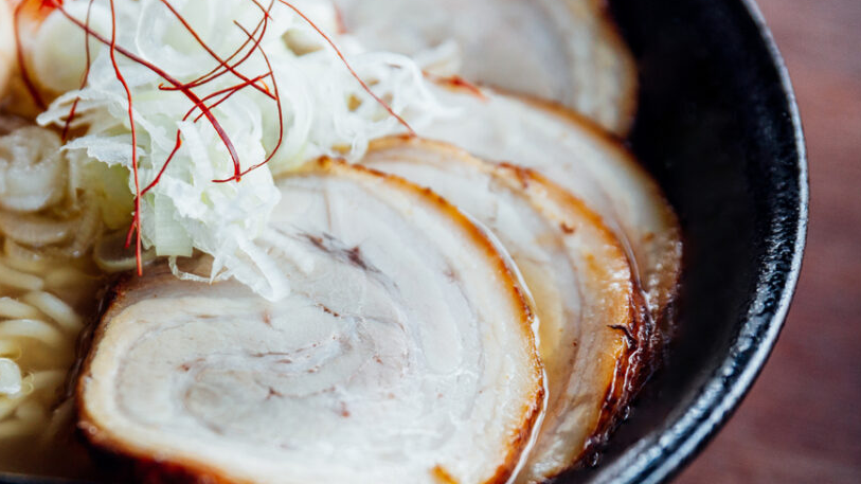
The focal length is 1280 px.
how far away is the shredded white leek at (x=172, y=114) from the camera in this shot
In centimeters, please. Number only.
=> 24.1
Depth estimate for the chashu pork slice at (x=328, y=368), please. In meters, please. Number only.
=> 0.218
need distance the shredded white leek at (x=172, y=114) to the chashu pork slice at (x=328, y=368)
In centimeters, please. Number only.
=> 6.0
